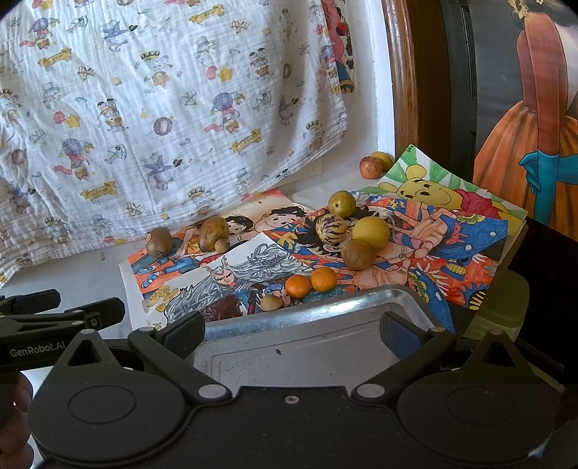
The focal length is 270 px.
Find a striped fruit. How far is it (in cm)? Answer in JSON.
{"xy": [331, 226], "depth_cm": 43.5}
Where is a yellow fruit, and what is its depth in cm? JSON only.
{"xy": [372, 232], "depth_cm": 41.0}
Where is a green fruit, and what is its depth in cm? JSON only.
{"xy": [341, 203], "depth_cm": 50.1}
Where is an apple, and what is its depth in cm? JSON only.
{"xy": [370, 166], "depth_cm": 66.9}
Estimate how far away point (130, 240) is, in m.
0.485
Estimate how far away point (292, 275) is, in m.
0.406
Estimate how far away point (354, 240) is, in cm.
38.9
